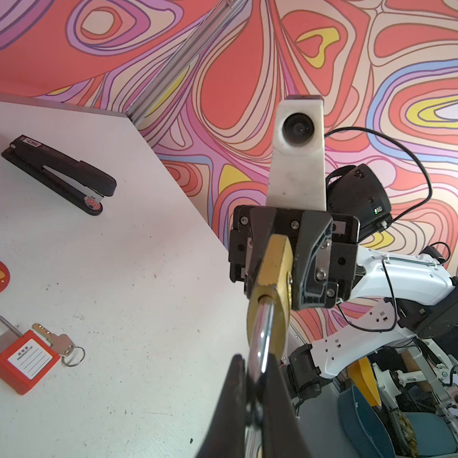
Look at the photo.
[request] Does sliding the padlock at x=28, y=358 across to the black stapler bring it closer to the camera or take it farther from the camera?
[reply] farther
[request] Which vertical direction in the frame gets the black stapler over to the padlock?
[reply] down
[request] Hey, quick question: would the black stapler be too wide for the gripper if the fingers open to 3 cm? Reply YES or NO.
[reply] YES
